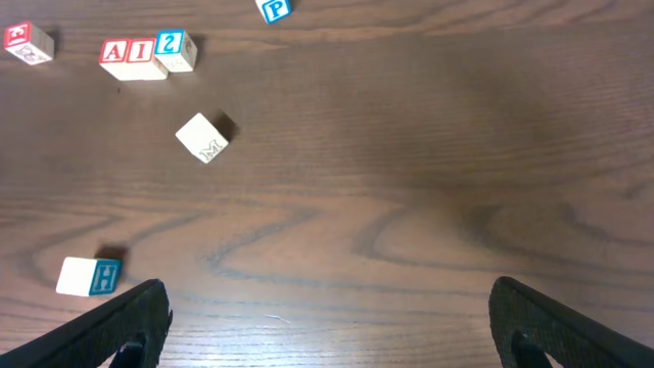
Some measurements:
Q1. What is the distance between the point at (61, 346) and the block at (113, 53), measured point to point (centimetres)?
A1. The distance from the point at (61, 346) to the block at (113, 53) is 36.4 centimetres.

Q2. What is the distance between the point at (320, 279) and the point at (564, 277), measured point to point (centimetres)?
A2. The distance from the point at (320, 279) to the point at (564, 277) is 19.9 centimetres.

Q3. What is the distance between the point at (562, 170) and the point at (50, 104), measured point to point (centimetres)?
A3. The distance from the point at (562, 170) to the point at (50, 104) is 53.2 centimetres.

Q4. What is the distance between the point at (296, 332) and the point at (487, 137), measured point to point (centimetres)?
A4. The distance from the point at (296, 332) to the point at (487, 137) is 24.3 centimetres.

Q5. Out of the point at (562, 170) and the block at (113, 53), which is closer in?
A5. Weighing the point at (562, 170) against the block at (113, 53) for camera distance, the nearer is the point at (562, 170).

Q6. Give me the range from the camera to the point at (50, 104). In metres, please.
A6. Measured from the camera, the point at (50, 104) is 0.371 metres away.

